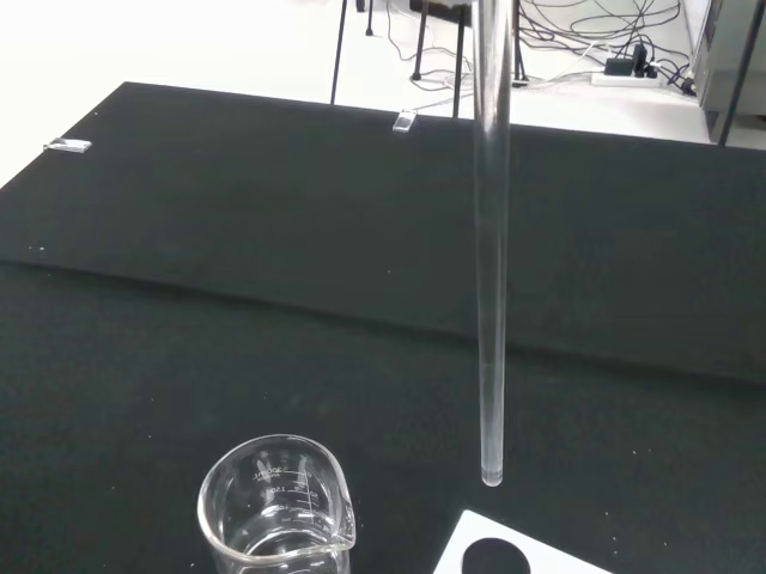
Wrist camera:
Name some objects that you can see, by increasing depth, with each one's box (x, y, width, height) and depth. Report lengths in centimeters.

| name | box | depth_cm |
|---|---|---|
| clear glass beaker | [197, 435, 158, 139] | 38.9 |
| black cable | [658, 68, 39, 29] | 247.9 |
| white power strip | [591, 73, 70, 15] | 254.3 |
| black power adapter | [604, 57, 29, 20] | 257.6 |
| black power adapter | [632, 43, 16, 35] | 257.6 |

